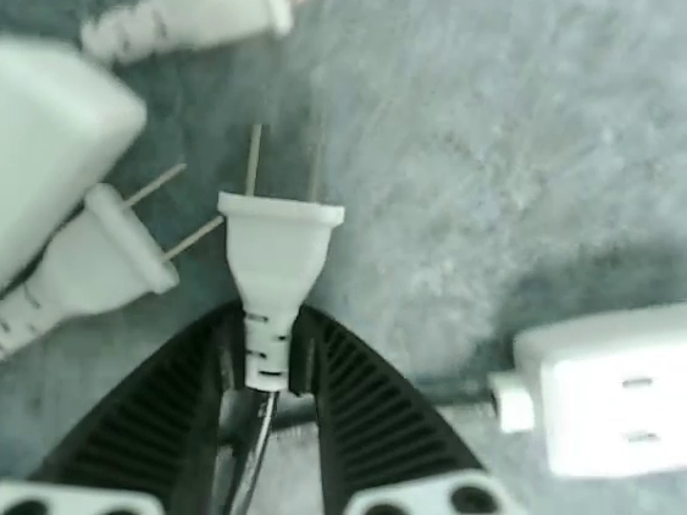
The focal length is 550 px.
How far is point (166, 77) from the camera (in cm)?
11.0
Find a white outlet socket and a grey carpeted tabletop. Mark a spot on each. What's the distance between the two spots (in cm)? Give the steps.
White outlet socket: at (609, 388), depth ~ 11.3 cm
Grey carpeted tabletop: at (491, 149), depth ~ 11.8 cm
Offset across the image ~ 5.5 cm
Depth offset = 11.8 - 11.3 = 0.5 cm
Straight-line distance = sqrt(offset across the image**2 + depth offset**2) = sqrt(5.5**2 + 0.5**2) = 5.5 cm
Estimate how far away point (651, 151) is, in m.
0.121
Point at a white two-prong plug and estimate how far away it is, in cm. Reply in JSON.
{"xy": [276, 250], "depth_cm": 11.1}
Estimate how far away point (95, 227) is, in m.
0.106
